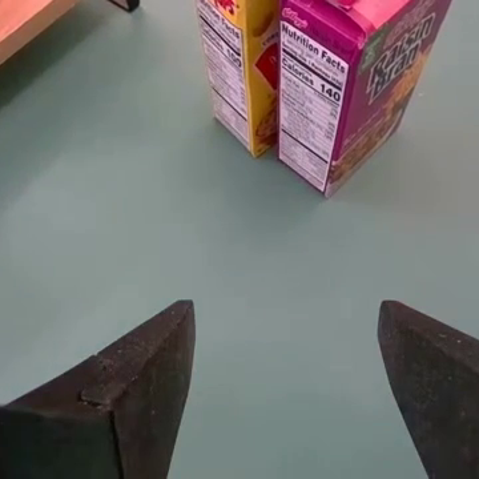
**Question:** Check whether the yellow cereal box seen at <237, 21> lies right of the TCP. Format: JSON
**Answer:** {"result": false}

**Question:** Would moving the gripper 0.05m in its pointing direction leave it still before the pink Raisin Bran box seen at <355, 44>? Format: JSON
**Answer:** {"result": true}

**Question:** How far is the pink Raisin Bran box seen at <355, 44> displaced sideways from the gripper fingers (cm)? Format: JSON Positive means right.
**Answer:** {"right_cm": 3}

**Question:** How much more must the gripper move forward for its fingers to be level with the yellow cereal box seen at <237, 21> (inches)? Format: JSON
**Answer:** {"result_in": 4}

